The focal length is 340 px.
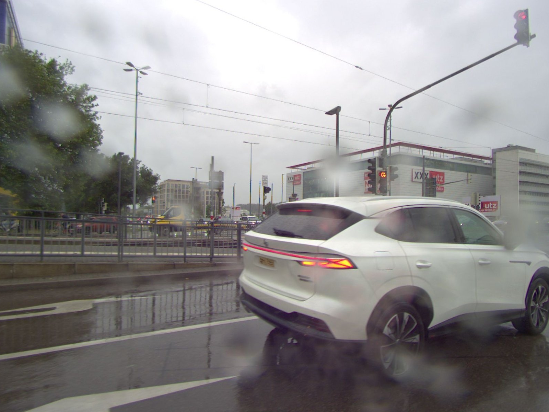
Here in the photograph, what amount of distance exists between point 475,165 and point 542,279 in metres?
32.8

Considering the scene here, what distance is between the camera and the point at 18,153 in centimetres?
2987

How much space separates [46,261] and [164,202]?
29.0 m

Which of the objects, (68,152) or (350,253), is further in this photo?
(68,152)

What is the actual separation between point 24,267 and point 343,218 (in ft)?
20.3

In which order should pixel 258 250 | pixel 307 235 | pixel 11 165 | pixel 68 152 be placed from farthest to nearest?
pixel 68 152 → pixel 11 165 → pixel 258 250 → pixel 307 235

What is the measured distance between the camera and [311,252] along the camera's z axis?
2.84m

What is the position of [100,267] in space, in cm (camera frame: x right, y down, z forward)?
(-356, 121, 676)

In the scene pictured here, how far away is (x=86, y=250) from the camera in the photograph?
789 centimetres

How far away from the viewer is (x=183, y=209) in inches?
1012

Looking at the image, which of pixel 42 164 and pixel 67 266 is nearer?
pixel 67 266

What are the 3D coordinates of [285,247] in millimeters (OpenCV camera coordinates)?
(100, 349, 2995)

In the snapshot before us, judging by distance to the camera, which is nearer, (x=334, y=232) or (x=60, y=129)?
(x=334, y=232)

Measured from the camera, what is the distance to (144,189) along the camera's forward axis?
49.9m

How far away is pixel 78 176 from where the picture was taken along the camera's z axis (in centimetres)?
3188

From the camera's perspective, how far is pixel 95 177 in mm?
49232

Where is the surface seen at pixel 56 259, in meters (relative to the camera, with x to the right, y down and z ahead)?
(-4.33, 1.03, 6.55)

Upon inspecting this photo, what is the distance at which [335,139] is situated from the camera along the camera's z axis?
10657 mm

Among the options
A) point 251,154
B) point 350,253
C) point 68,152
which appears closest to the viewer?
point 350,253

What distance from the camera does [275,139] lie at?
822 inches

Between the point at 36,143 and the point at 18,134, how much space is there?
9.51 m

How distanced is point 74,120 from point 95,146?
285 cm

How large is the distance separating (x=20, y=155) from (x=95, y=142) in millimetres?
6216
